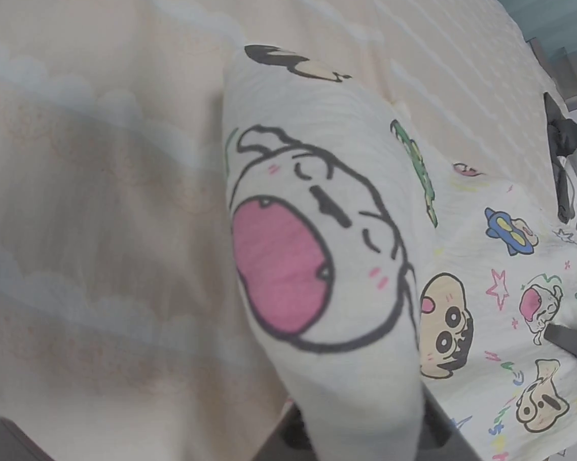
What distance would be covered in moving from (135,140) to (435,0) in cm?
43.9

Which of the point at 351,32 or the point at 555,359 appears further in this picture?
the point at 351,32

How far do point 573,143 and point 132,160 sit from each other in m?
0.902

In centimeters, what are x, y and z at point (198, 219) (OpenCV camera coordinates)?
(-3.8, -0.4, 11.3)

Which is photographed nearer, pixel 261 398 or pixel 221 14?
pixel 261 398

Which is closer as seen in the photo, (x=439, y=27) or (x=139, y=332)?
(x=139, y=332)

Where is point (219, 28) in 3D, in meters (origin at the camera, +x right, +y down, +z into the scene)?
(-0.046, -0.111, 0.128)

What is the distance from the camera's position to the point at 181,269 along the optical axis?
0.350 feet

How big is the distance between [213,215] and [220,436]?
0.094 meters

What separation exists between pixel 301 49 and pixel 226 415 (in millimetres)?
201

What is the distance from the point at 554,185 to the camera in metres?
0.401

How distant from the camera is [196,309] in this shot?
0.348ft

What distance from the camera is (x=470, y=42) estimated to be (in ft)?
0.967

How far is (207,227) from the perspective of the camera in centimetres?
11.4

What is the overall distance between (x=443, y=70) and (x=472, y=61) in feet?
0.441

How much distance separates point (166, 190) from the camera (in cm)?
10.9

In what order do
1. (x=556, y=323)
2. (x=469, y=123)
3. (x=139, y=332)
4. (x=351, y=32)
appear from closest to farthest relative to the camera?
1. (x=139, y=332)
2. (x=556, y=323)
3. (x=351, y=32)
4. (x=469, y=123)

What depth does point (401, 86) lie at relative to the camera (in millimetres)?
187

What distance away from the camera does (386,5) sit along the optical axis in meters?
0.199

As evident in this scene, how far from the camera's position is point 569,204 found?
15.33 inches

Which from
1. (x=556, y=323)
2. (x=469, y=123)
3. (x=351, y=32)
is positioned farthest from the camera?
(x=469, y=123)

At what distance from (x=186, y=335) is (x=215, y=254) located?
35 millimetres

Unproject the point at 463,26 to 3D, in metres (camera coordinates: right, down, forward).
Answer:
(0.272, -0.349, 0.296)
